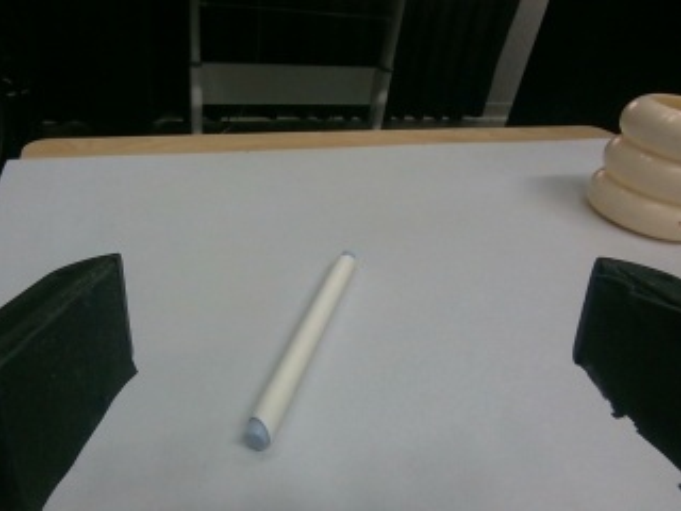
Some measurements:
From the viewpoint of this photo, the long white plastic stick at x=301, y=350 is 23 cm away.
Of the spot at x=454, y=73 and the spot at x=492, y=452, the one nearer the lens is the spot at x=492, y=452.
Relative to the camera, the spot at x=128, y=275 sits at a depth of 27 cm.
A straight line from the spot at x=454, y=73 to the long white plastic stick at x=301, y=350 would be 268 cm long.
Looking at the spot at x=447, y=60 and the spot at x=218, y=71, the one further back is the spot at x=447, y=60.
